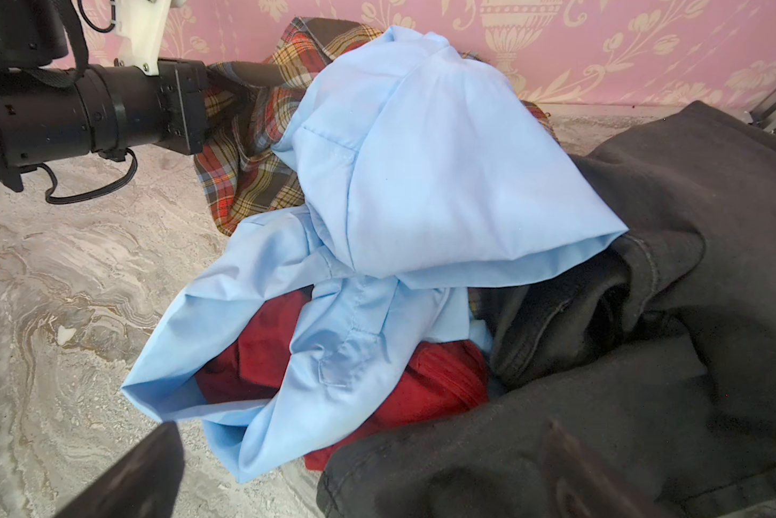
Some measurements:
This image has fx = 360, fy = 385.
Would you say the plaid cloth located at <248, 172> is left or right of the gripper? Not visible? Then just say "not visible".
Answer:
Left.
